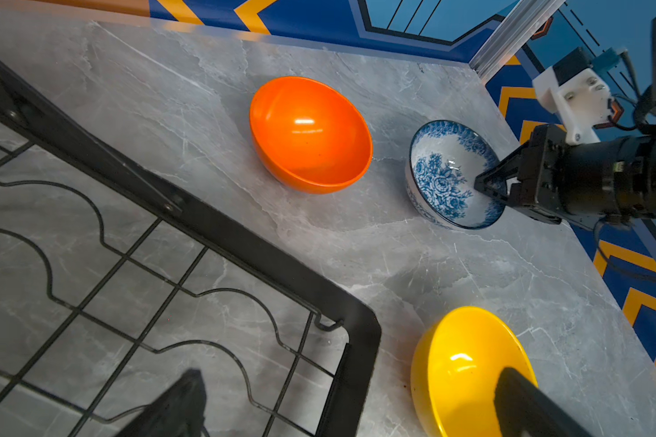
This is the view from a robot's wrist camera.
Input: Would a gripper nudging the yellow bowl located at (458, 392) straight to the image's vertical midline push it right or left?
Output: left
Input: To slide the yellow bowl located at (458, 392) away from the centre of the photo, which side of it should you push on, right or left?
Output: left
